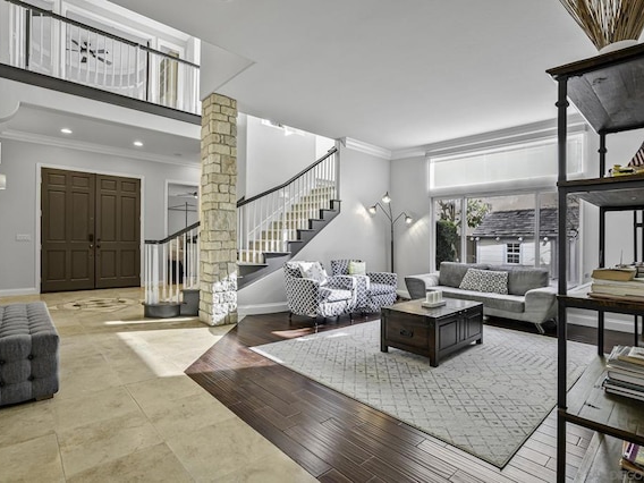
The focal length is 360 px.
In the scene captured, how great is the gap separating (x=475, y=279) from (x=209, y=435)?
4.76 meters

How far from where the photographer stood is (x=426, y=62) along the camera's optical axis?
3.82 m

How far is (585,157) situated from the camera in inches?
207

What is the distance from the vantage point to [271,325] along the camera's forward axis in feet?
15.9

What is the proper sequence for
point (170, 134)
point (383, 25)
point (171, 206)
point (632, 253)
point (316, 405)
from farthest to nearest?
point (171, 206) > point (170, 134) > point (632, 253) > point (383, 25) > point (316, 405)

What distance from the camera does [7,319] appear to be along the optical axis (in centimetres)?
290

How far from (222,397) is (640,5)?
3.10 m

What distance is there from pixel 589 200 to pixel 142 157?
8404 millimetres

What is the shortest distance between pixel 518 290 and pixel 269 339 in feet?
12.2

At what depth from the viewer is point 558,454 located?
1.43m

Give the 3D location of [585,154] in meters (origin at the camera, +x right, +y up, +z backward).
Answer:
(3.77, 1.24, -5.26)

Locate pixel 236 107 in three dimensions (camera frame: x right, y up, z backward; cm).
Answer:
(-121, 189, -499)

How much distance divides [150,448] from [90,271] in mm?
6737

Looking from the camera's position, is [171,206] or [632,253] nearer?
[632,253]

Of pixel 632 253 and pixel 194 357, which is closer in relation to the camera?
pixel 194 357

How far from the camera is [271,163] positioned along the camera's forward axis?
7.37 meters

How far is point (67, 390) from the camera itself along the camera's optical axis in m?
2.71

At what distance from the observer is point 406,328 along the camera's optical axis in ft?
11.8

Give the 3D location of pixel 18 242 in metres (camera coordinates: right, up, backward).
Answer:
(-5.80, -0.01, -6.62)

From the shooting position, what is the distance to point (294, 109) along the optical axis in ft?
17.3

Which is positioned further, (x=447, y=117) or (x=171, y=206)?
(x=171, y=206)

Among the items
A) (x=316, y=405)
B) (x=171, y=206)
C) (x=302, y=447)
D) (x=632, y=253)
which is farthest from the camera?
(x=171, y=206)

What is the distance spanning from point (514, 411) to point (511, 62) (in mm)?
3356
